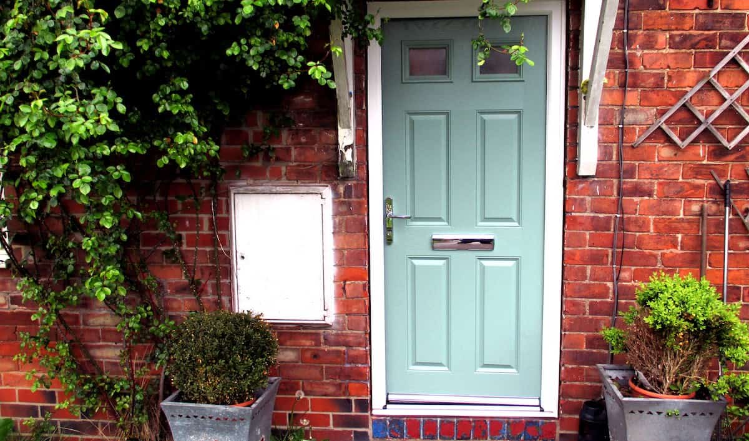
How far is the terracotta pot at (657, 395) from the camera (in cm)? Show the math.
Edges: (628, 383), (693, 398)
Actual size ≈ 29.7 cm
Apparent size = √((693 − 628)² + (398 − 383)²) = 67 px
Focal length ≈ 550 px
Distance from the camera = focal length × actual size / apparent size = 550 × 29.7 / 67 = 243.8 cm
